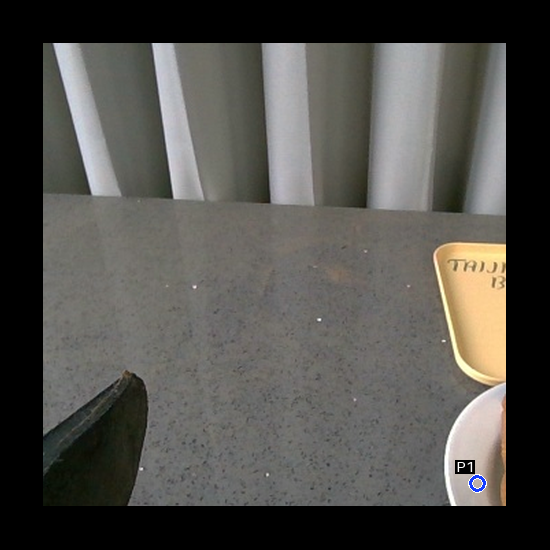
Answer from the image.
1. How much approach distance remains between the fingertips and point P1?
about 0.150 metres
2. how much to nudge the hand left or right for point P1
right: 0.094 metres
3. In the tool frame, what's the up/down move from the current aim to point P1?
down: 0.209 metres
